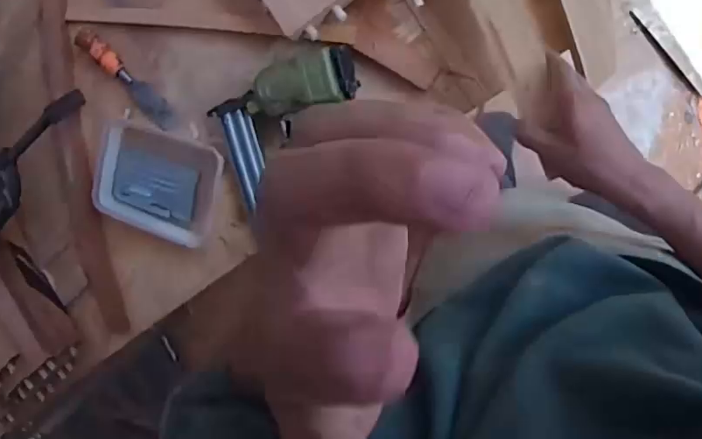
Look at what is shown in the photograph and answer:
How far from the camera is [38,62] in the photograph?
619 mm

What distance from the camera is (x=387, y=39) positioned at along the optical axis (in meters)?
0.55

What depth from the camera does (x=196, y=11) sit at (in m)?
0.58

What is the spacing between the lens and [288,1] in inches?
20.28

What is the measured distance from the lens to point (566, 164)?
1.409 feet

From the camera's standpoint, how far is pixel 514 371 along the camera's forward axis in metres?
0.25
